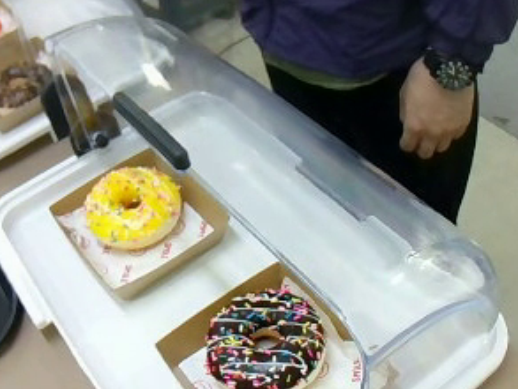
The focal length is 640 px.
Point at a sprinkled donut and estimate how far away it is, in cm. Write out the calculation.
Position in the image: (266, 347)
Edges: (207, 344), (324, 344)
Apparent span = 324 − 207 = 117 px
True span ≈ 9.0 cm
Distance from the camera = focal length × true span / apparent span = 640 × 9.0 / 117 = 49.2 cm
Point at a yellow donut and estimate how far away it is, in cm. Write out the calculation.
Position in the image: (133, 205)
Edges: (85, 209), (181, 209)
Apparent span = 181 − 85 = 96 px
True span ≈ 9.4 cm
Distance from the camera = focal length × true span / apparent span = 640 × 9.4 / 96 = 62.7 cm
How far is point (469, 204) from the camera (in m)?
1.71
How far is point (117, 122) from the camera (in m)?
0.68
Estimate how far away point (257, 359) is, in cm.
48.0
